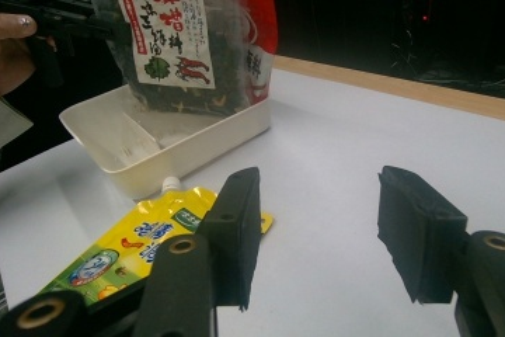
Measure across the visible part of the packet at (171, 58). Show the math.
True span ≈ 19.5 cm
Endpoints: (115, 58), (272, 58)
Span in the image = 272 − 115 = 157 px
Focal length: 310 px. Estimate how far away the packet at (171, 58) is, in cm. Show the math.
Depth = focal length × true span ÷ span in the image = 310 × 19.5 ÷ 157 = 38.5 cm
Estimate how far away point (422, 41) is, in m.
1.904
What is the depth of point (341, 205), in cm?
30.9
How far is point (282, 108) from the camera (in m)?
0.483
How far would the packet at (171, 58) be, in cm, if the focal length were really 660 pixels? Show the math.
Depth = focal length × true span ÷ span in the image = 660 × 19.5 ÷ 157 = 82.0 cm
